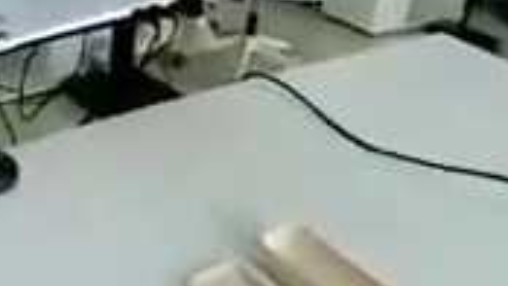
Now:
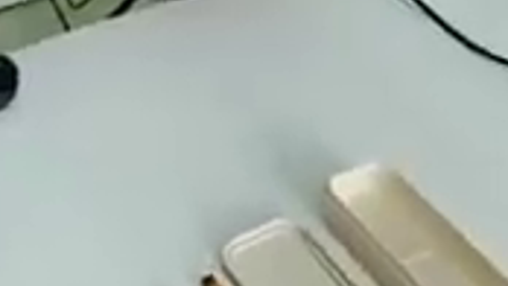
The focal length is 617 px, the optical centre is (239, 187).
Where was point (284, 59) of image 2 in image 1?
[217, 157]
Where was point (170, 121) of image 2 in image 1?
[139, 201]
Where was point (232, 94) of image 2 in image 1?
[181, 182]
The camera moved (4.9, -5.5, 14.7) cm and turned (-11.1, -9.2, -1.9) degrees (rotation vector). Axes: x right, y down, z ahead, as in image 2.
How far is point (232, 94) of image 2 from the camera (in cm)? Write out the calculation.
Match in image 1: (181, 182)
Lens distortion: small
Corrected for the turn = (181, 182) rotated by (11.1, 9.2, 1.9) degrees = (283, 60)
Shift in x = 283 - 232 = 51 px
Pixels from centre = 283 - 239 = 44 px
Depth = (focal length · move right - pixels from centre · move ahead) / shift = (617 · 4.9 - 44 · 14.7) / 51 = (3023.3 - 646.8) / 51 = 2376.5 / 51 = 46.6 cm
